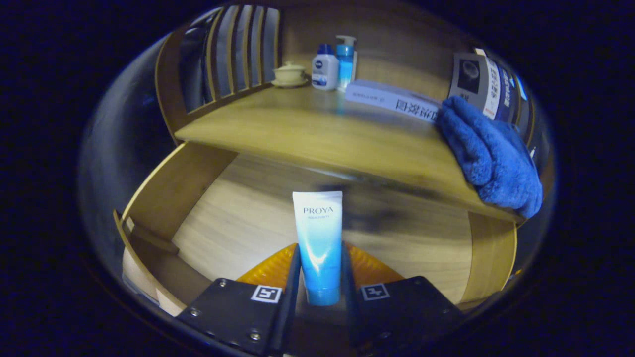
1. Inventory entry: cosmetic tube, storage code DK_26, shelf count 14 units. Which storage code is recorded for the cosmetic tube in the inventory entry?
The recorded storage code is DK_26.
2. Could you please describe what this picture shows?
A gripper holds a white-and-blue PROYA tube over an open wooden drawer, with bottles, a lidded cup, boxes and a blue towel on the surface behind it.
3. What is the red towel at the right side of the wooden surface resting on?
The towel is blue, not red.
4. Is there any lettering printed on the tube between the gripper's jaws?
Yes, there is.
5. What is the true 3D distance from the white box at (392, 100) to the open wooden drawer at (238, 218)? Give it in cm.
31
